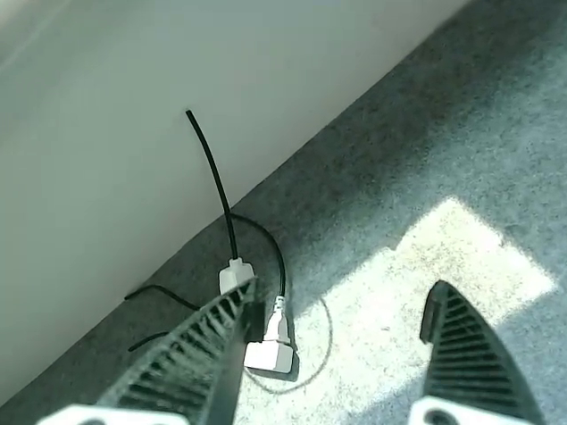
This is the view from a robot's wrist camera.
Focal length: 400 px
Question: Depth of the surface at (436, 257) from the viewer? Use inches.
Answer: Estimated at 12.4 inches.

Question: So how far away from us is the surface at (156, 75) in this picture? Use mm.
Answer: About 300 millimeters from the camera.

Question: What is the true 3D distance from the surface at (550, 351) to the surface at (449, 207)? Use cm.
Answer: Somewhere around 12.1 centimeters.

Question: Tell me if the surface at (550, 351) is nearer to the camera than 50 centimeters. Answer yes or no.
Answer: Yes.

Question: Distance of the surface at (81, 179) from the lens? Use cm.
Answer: Depth: 33.3 centimeters.

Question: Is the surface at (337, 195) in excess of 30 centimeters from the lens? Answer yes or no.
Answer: Yes.

